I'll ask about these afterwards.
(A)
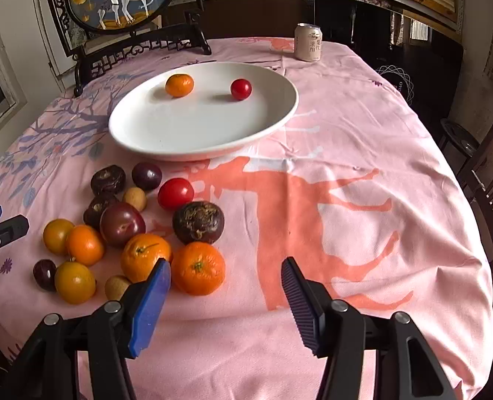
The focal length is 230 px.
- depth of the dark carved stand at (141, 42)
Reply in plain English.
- From where the picture was taken, the dark carved stand at (141, 42) is about 46.6 centimetres away.
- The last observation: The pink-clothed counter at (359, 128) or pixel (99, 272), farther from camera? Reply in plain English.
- Ranking the pink-clothed counter at (359, 128) and pixel (99, 272) by depth, the farther comes out as the pink-clothed counter at (359, 128).
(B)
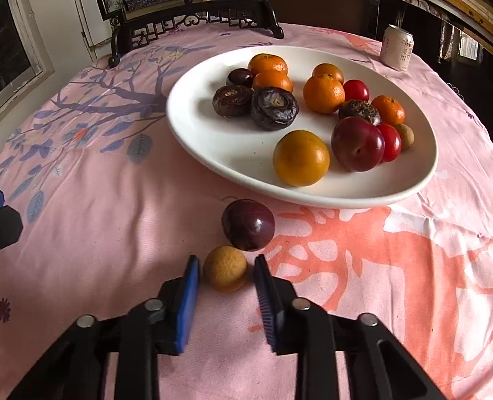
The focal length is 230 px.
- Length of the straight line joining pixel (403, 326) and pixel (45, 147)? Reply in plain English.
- Measured in 3D, the distance from pixel (403, 326) to pixel (45, 147) is 42.0 centimetres.
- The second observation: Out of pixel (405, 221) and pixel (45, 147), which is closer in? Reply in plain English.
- Of the two, pixel (405, 221) and pixel (45, 147), the one nearest the camera is pixel (405, 221).
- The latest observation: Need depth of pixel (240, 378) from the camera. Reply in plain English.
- Looking through the camera, pixel (240, 378) is about 9.1 centimetres away.
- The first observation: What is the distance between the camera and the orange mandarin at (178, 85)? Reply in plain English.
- The depth of the orange mandarin at (178, 85) is 30.2 centimetres.
